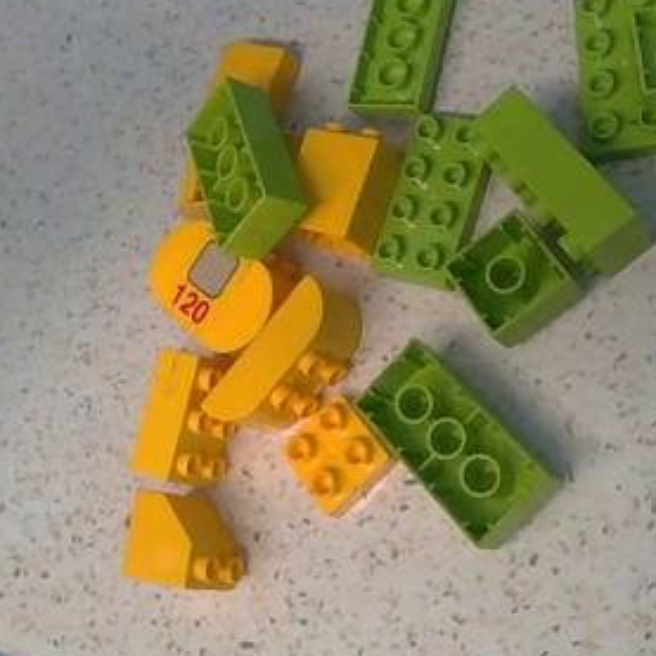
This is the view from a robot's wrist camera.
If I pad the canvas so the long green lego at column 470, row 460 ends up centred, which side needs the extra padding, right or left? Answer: right
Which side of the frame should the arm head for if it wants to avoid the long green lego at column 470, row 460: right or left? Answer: left
